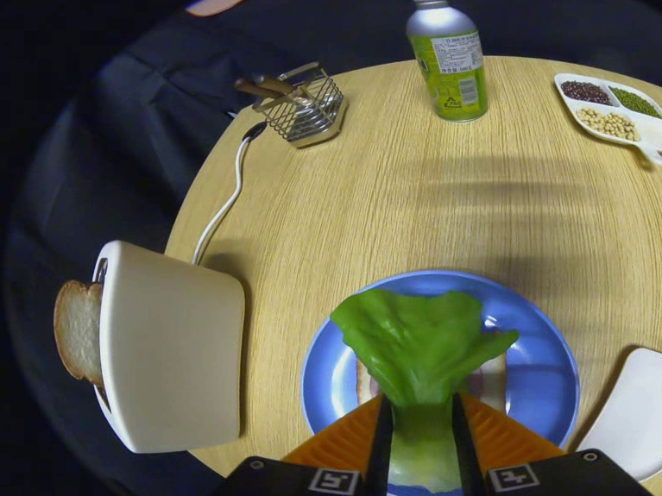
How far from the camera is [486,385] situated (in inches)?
5.88

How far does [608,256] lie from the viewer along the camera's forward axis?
5.62 inches

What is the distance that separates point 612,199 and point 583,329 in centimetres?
14.1

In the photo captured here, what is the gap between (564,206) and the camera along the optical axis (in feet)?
0.585

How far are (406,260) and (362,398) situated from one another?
5.37 inches

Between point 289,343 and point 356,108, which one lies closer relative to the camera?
point 289,343

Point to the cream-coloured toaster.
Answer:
(169, 350)

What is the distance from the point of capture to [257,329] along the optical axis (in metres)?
0.298

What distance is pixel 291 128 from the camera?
34.2 centimetres

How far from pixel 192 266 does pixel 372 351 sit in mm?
210

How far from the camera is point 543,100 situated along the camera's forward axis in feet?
0.743

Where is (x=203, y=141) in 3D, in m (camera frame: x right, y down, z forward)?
(-0.442, -0.397, 0.789)

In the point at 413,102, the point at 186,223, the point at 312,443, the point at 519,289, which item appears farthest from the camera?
the point at 186,223

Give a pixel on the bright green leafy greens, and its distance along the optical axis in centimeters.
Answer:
(418, 350), 13.8 centimeters

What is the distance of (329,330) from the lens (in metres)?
0.211

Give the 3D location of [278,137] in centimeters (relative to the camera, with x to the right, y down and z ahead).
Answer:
(-10.0, -20.9, 43.7)

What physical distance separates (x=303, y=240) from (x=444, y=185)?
15.9cm

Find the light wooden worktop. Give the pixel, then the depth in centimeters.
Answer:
(463, 212), 22.7 centimeters

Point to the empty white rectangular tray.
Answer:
(648, 411)

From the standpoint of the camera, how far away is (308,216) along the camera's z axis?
12.58 inches

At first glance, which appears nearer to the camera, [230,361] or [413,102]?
[230,361]

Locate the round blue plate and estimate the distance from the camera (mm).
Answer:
(540, 367), 134 mm
